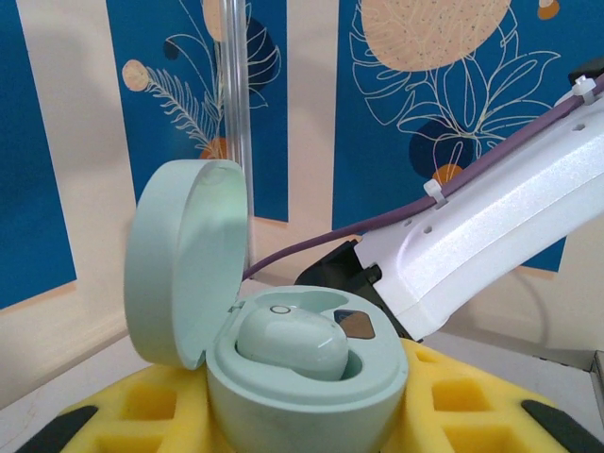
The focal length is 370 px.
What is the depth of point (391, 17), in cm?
64.4
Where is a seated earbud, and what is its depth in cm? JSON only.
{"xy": [298, 340], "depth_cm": 6.6}
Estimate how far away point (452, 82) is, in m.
0.622
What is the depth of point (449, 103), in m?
0.632
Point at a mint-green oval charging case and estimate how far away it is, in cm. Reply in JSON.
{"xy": [277, 422], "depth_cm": 5.7}
